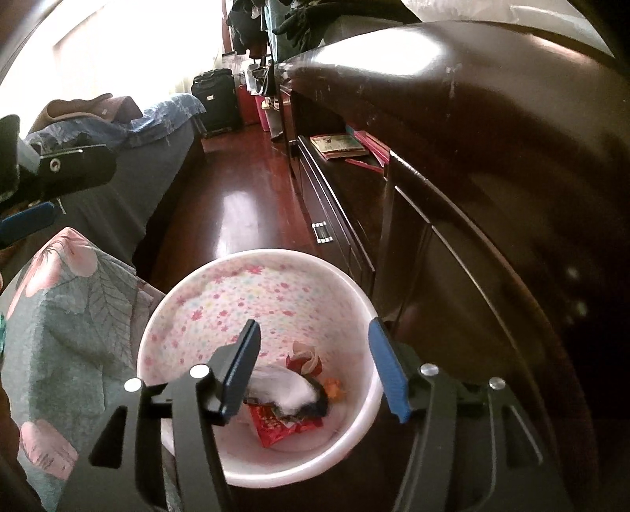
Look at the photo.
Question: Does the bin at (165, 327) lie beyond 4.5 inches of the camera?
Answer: Yes

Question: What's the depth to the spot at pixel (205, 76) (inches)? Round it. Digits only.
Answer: 68

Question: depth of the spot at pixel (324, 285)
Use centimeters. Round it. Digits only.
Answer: 24

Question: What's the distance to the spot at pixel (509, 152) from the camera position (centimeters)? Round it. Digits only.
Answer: 7

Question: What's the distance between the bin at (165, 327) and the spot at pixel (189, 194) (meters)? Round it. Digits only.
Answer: 1.38

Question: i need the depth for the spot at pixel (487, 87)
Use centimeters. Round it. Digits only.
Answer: 6

